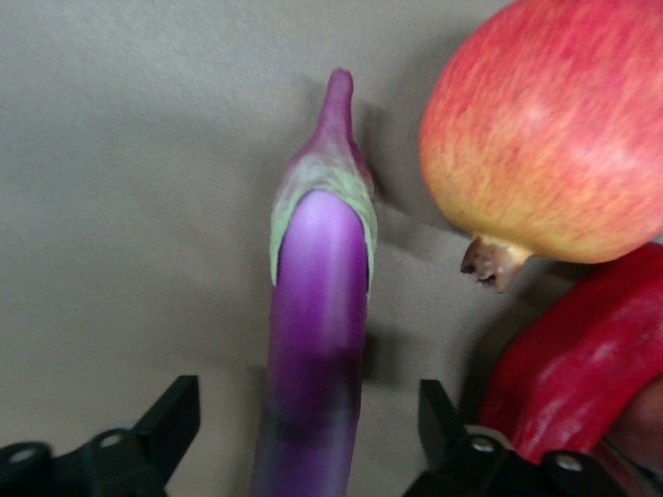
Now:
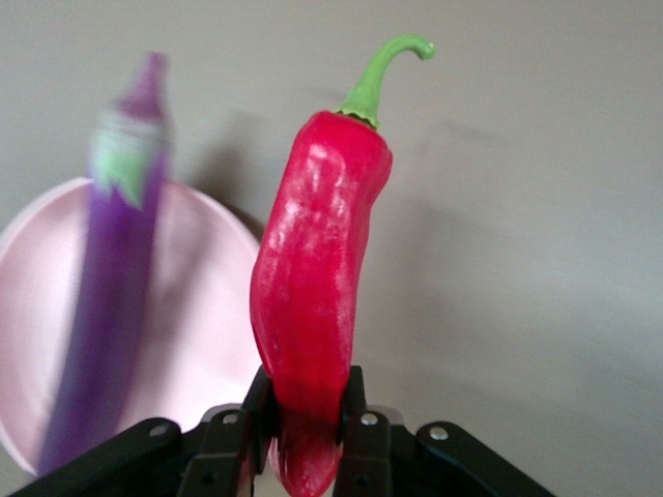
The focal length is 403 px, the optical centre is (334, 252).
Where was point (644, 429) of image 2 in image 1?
out of view
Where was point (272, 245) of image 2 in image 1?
moved
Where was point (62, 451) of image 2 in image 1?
out of view
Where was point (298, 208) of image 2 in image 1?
moved
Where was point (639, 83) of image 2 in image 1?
out of view
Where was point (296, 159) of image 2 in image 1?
moved
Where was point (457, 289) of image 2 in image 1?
out of view
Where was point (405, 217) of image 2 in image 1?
out of view
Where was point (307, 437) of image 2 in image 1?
moved
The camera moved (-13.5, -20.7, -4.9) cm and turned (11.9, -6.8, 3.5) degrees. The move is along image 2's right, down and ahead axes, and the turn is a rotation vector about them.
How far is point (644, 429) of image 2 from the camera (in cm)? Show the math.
In image 1: out of view, so can't triangulate
Estimated depth ≈ 20.5 cm
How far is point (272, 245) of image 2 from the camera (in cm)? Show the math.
In image 1: it moved, so can't triangulate
Estimated depth ≈ 10.8 cm
